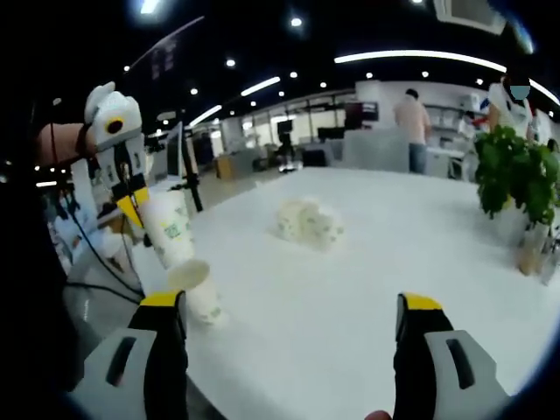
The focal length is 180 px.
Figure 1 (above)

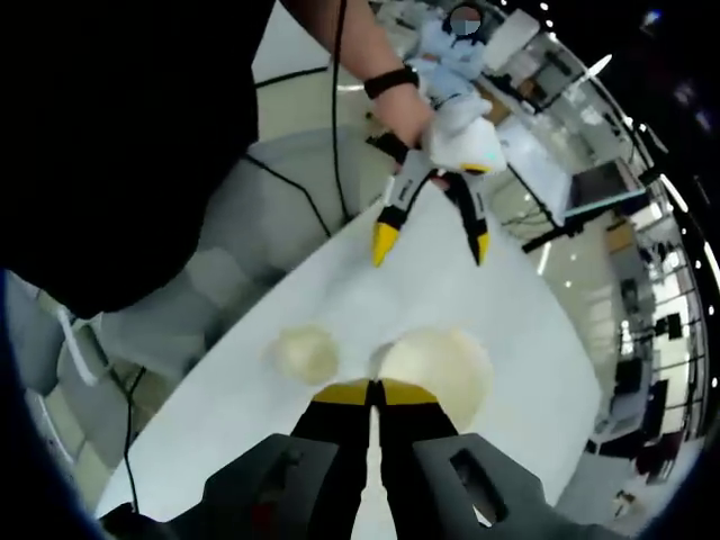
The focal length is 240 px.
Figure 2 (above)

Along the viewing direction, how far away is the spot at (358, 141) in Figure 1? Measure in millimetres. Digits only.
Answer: 1083
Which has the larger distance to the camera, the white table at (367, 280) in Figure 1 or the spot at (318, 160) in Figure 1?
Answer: spot at (318, 160) in Figure 1
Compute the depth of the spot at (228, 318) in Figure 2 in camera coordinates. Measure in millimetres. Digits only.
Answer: 323
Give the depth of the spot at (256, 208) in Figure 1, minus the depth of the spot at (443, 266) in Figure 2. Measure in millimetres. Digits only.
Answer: 241
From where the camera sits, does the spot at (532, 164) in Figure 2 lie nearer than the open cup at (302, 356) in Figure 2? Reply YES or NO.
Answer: NO
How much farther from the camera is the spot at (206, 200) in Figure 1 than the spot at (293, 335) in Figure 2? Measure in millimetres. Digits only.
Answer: 3703
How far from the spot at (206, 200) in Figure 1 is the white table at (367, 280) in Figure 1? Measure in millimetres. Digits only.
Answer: 4193
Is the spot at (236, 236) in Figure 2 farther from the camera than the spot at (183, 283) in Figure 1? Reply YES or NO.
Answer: YES
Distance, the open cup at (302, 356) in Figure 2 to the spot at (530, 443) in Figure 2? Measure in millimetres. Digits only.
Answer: 620
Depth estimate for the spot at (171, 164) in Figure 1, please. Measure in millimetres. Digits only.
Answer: 755
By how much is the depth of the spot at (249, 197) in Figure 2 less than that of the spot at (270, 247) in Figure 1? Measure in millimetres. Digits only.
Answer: 177
